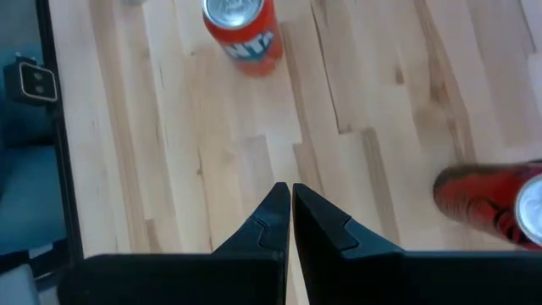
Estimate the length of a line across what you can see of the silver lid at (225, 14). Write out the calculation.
Physical span ≈ 4.5 cm
Edge pixels: (205, 14), (257, 14)
Apparent span = 257 - 205 = 52 px
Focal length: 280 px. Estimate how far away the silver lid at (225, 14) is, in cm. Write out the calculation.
Depth = focal length * physical span / apparent span = 280 * 4.5 / 52 = 24.2 cm
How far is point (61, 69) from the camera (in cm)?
38.7
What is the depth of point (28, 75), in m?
0.342
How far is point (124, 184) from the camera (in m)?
0.366
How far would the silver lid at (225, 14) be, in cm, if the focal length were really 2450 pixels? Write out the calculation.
Depth = focal length * physical span / apparent span = 2450 * 4.5 / 52 = 212.0 cm
